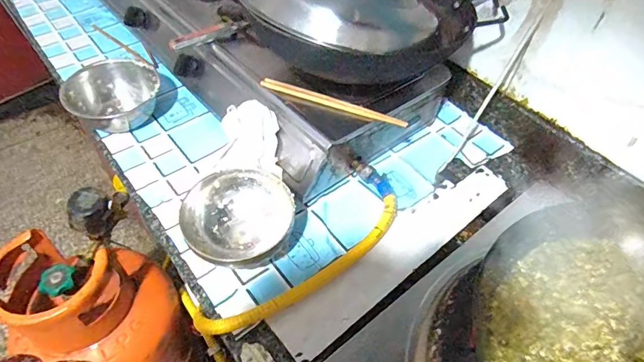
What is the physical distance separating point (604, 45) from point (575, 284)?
33.9 centimetres

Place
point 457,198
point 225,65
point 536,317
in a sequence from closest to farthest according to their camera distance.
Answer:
point 536,317 < point 457,198 < point 225,65

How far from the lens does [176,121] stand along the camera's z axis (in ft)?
2.578

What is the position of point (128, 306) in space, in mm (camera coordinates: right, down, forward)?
(-371, 241, 806)

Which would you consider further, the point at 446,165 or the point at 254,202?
the point at 446,165

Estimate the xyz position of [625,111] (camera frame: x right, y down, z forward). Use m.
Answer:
(0.429, -0.098, 0.594)

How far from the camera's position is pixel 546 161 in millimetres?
716

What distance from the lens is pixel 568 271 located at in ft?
1.604

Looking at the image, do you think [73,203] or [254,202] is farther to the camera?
[73,203]

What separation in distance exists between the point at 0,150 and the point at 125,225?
65.0 centimetres

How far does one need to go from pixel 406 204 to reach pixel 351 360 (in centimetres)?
25.2

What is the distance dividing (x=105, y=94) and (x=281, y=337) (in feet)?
1.876

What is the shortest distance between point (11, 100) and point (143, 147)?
1414 mm

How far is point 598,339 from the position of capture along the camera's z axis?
1.438 ft

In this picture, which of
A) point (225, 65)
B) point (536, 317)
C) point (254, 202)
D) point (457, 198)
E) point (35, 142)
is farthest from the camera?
point (35, 142)

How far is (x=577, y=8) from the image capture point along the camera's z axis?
583mm

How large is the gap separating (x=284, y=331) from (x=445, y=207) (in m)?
0.318

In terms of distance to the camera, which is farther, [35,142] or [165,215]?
[35,142]

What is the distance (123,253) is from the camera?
35.44 inches

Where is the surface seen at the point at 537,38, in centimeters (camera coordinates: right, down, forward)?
(33.1, -21.8, 64.5)

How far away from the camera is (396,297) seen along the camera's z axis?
57.7 cm

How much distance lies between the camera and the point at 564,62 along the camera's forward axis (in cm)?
63.3

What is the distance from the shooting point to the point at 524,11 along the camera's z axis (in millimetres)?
645
